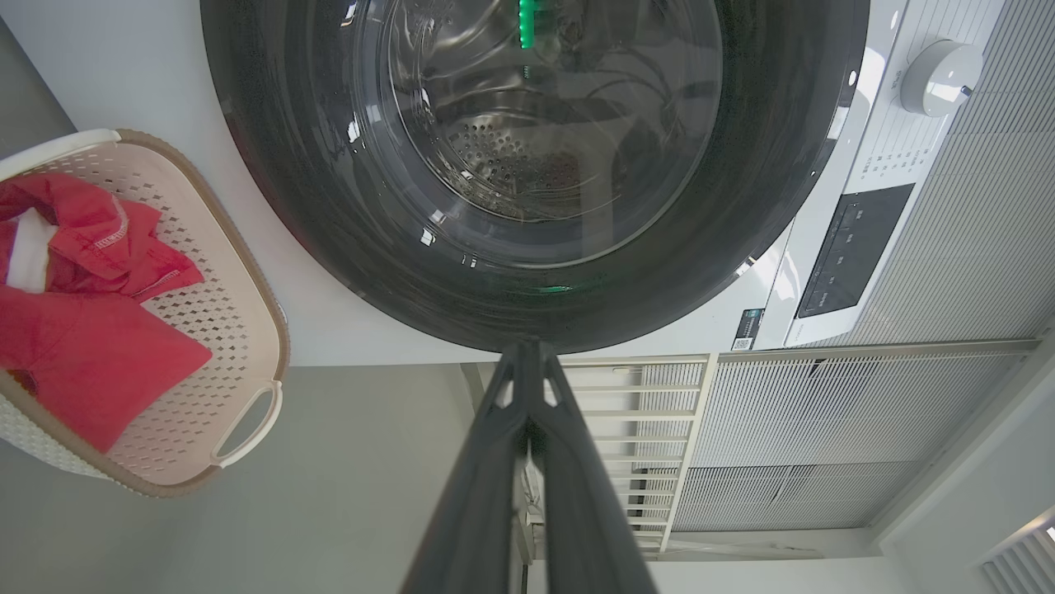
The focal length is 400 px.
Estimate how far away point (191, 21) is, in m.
0.327
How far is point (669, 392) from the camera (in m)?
1.730
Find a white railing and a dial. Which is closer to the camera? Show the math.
White railing: at (625, 404), depth ~ 181.8 cm
Dial: at (940, 66), depth ~ 30.0 cm
Compare the depths: 30.0 < 181.8
Closer to the camera: dial
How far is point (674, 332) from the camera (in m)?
0.451
